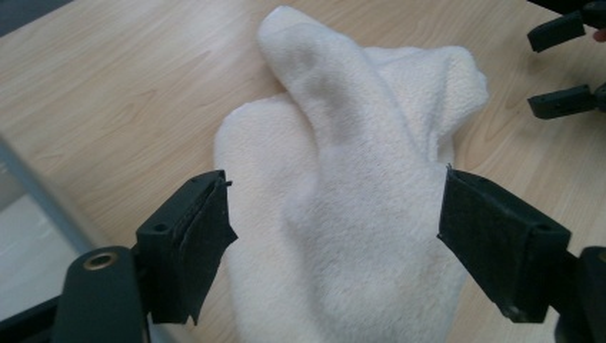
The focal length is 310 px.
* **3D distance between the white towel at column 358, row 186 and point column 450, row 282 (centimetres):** 6
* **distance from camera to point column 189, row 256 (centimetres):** 7
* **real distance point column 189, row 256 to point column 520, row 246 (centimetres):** 7
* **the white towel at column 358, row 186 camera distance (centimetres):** 16
